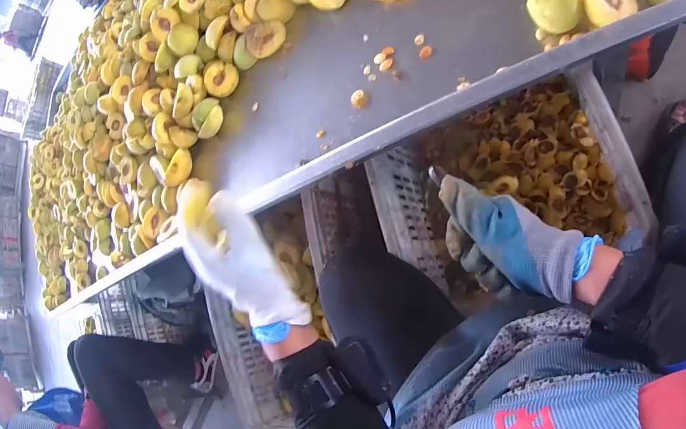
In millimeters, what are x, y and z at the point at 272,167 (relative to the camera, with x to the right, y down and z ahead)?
(-101, -64, 544)

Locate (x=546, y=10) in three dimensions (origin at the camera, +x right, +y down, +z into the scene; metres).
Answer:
(0.187, -0.194, 0.298)

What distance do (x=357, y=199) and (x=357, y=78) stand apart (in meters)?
0.374

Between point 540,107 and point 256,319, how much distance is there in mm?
558

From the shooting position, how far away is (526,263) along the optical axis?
283 mm

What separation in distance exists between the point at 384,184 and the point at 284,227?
0.309 meters

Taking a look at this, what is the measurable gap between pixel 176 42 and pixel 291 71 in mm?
272

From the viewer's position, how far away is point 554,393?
0.283 metres

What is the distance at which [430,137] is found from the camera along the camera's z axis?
74.9 centimetres

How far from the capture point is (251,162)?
57.6 centimetres

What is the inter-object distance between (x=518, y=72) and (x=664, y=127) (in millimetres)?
513

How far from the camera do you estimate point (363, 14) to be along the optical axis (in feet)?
1.619

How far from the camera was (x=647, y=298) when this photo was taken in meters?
0.213

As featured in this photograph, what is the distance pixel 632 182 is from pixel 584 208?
14.9 cm

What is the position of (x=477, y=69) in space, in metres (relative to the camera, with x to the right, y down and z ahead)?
(0.145, -0.160, 0.392)

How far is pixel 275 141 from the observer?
552 millimetres

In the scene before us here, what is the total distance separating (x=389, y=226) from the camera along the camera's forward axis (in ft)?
1.873

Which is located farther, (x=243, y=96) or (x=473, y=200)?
(x=243, y=96)

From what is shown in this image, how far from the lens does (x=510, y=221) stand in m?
0.291
